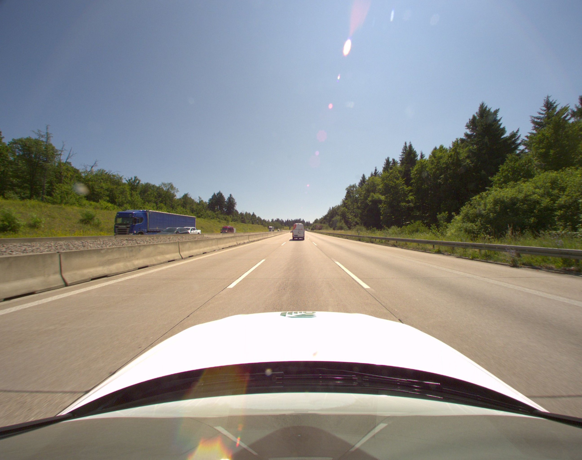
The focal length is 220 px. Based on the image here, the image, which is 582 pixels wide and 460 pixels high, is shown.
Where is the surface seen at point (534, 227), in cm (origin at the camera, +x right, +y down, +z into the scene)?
(1435, -10, 1304)

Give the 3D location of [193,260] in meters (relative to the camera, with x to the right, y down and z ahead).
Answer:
(-5.34, 1.65, 11.48)

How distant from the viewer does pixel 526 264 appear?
8719 millimetres

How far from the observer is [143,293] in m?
5.41

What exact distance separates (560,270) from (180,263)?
1527 cm

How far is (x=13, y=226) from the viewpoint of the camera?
23879mm

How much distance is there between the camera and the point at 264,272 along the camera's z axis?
8.08 meters

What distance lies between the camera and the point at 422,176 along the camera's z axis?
173ft

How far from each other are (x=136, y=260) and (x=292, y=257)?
24.4 ft

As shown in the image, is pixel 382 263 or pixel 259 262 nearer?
pixel 382 263

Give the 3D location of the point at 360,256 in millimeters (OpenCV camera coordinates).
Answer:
(3847, 1625, 12877)

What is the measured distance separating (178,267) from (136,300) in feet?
15.6

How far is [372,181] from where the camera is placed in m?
73.1

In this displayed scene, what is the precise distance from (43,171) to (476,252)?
8561 centimetres

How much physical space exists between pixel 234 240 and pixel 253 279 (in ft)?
57.9

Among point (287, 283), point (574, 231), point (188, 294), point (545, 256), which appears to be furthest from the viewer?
point (574, 231)

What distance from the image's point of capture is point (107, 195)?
6635cm

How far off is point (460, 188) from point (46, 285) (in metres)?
60.5

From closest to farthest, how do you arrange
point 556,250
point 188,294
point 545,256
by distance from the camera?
1. point 188,294
2. point 556,250
3. point 545,256

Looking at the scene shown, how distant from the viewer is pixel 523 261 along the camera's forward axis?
346 inches

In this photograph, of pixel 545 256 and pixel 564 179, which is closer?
pixel 545 256

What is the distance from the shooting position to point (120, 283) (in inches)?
256

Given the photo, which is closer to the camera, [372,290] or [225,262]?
[372,290]
